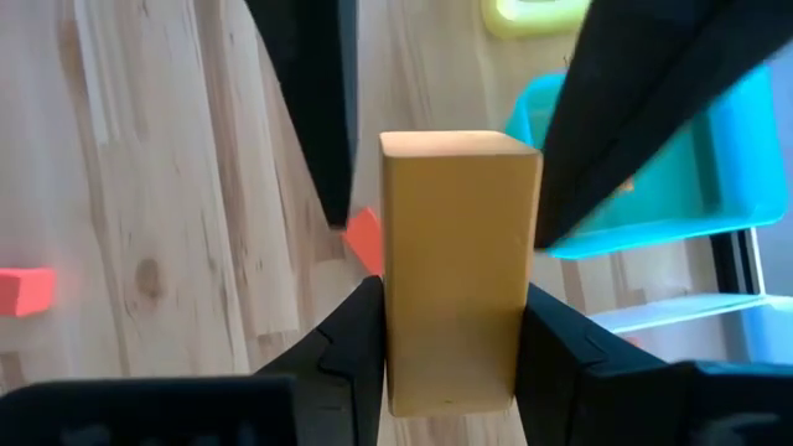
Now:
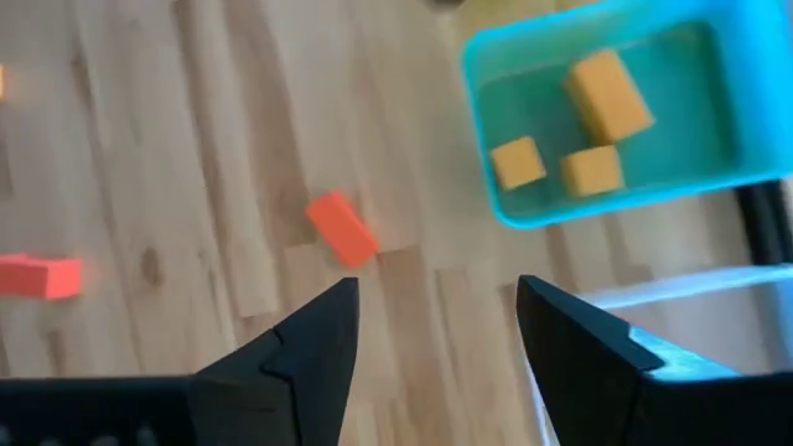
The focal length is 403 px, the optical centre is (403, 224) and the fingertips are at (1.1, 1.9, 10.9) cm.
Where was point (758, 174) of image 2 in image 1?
[734, 223]
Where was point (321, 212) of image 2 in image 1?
[352, 227]
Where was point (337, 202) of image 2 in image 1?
[370, 216]
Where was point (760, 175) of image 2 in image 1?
[735, 224]
